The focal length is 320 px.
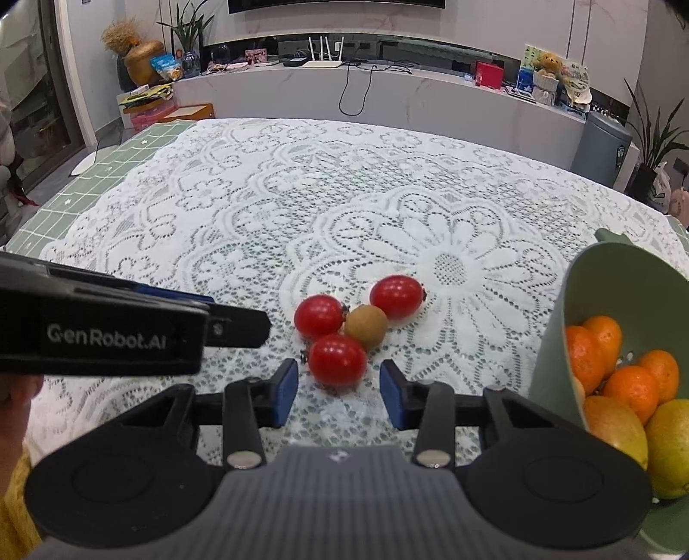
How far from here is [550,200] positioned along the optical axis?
13.07 inches

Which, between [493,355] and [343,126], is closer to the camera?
[493,355]

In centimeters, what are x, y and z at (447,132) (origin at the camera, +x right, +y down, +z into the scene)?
(54.2, -79.7, 142.5)

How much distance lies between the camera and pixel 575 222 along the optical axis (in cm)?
30.2

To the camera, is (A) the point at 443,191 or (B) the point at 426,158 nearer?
(A) the point at 443,191

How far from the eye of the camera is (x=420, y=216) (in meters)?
0.30

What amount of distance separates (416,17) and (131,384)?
74.10 inches

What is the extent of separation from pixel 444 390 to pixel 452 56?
6.249ft

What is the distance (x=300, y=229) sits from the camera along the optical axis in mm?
281

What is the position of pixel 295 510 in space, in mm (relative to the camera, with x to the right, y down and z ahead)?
(-7, 32, 39)

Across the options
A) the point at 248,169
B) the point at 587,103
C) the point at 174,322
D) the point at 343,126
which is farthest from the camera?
the point at 587,103

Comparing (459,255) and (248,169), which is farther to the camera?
(248,169)

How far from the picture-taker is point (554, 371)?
11.1 cm

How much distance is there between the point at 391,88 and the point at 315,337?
5.104 ft

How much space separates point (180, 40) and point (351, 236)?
2.16 m

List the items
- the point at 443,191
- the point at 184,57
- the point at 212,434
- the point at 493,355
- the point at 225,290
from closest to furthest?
1. the point at 212,434
2. the point at 493,355
3. the point at 225,290
4. the point at 443,191
5. the point at 184,57

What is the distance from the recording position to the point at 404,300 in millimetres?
200

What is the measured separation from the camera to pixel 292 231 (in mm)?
281

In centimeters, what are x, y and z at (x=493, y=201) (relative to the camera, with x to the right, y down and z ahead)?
(17.0, -9.9, 32.1)

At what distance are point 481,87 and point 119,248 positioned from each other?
162.9 centimetres

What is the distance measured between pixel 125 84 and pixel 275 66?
127.8cm

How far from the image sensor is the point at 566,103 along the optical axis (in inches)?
46.21

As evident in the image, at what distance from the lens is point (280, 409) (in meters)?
0.10
